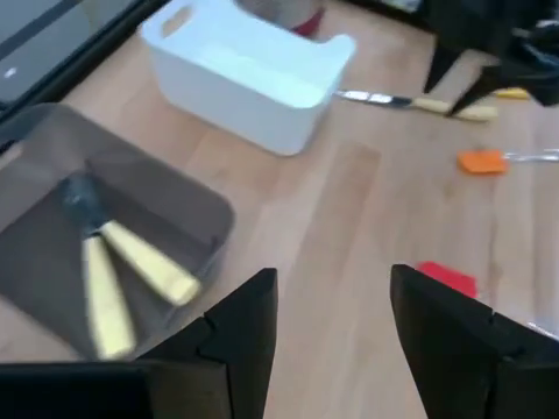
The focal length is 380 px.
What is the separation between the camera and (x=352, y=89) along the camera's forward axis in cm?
48.9

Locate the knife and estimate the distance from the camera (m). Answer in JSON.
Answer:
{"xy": [411, 103], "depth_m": 0.484}

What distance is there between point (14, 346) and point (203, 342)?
0.997 ft

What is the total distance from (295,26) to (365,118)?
0.539 ft

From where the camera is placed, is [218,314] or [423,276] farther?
[423,276]

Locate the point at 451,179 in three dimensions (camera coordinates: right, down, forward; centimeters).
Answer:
(19.9, -3.4, 42.7)

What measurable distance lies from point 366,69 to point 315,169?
196mm

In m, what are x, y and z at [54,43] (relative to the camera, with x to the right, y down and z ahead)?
(-0.992, -0.732, 1.702)

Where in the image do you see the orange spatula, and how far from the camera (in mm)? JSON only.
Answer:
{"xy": [482, 162], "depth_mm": 441}

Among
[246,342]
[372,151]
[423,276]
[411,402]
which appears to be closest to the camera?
[246,342]

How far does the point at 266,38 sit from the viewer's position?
0.457 m

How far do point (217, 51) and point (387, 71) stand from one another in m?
0.231

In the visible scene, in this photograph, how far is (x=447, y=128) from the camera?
1.544 feet

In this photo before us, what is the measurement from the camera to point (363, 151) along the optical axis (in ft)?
1.423

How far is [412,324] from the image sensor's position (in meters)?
0.088

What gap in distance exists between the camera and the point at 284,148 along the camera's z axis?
0.402 m

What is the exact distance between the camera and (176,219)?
0.355m

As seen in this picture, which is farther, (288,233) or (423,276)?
(288,233)

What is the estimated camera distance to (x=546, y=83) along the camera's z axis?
0.288 m
